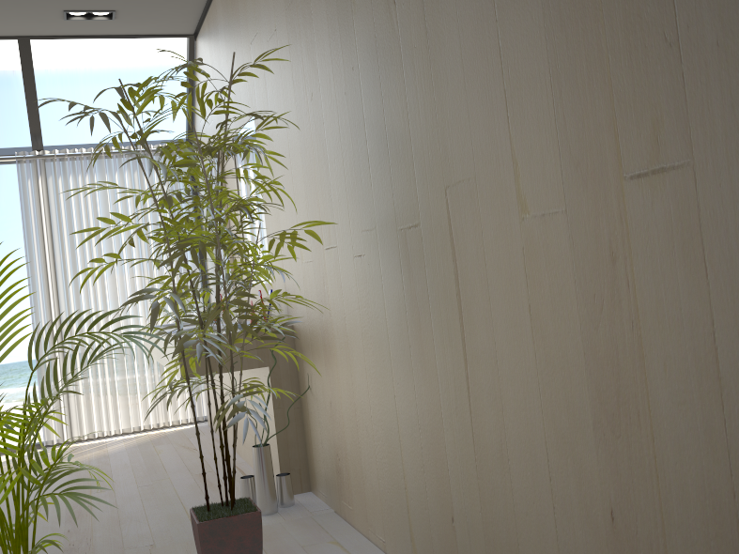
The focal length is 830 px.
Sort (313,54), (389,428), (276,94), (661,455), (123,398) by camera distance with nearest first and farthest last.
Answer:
(661,455) → (389,428) → (313,54) → (276,94) → (123,398)

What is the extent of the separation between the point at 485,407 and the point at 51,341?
180 inches

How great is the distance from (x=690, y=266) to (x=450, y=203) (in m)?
0.88

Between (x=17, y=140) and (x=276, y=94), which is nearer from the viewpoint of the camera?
(x=276, y=94)

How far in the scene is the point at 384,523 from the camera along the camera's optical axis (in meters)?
2.90

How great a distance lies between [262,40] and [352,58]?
4.27 ft

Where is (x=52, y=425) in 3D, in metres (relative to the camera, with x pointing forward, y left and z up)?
(5.82, 2.22, -1.04)

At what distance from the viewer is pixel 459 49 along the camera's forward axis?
6.50ft

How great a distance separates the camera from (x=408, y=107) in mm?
2308

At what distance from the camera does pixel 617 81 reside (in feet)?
4.70

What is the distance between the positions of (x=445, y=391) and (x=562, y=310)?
26.5 inches

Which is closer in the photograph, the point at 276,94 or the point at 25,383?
the point at 276,94

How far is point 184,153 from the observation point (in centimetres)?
238

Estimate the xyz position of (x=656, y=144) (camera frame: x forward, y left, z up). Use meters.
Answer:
(1.36, -0.47, 0.22)

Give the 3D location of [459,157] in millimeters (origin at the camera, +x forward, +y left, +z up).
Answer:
(2043, -222, 295)

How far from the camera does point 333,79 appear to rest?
2.92 m

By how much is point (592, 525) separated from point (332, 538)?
5.47ft

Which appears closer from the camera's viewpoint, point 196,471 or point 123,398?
point 196,471

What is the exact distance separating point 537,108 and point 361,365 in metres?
1.49

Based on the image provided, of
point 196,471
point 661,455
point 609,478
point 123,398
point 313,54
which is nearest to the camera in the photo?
point 661,455

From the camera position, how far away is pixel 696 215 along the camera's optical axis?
1.29 meters

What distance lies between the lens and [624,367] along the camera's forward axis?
151 centimetres

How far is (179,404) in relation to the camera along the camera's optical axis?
6164 mm
